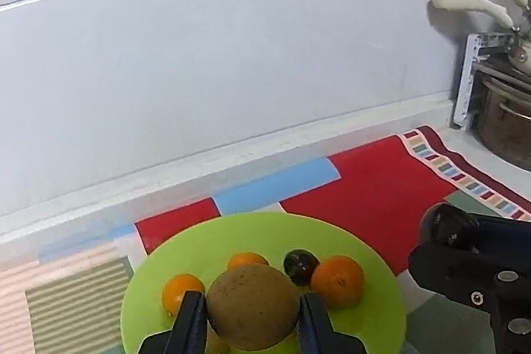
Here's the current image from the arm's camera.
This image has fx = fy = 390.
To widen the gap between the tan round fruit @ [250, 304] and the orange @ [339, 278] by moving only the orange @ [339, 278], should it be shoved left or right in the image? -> Right.
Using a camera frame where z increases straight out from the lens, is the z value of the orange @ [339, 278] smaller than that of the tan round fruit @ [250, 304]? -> No.
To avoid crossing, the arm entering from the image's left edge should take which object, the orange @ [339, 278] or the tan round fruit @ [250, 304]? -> The tan round fruit.
